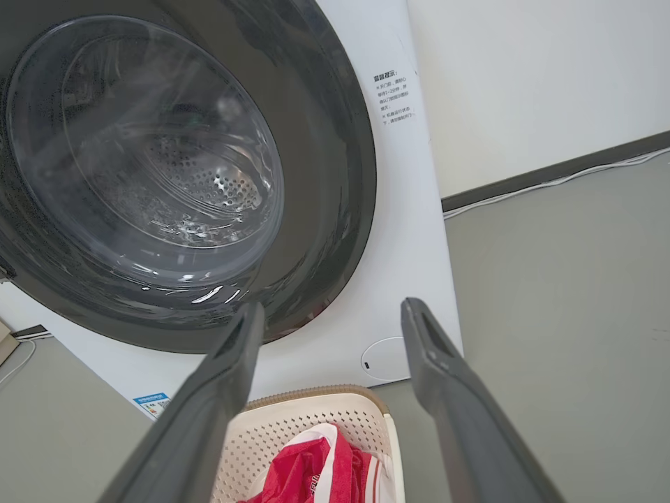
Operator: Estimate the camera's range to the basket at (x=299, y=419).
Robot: ~0.487 m
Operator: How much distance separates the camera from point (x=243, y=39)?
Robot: ~0.273 m
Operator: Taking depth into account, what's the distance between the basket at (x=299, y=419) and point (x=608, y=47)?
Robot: ~0.882 m
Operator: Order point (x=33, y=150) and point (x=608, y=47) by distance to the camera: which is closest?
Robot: point (x=33, y=150)
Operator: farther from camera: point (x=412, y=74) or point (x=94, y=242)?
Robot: point (x=94, y=242)
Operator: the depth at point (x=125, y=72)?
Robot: ~0.325 m
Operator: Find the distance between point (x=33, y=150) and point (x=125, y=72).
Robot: ~0.150 m
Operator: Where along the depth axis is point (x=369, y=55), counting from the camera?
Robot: ~0.317 m
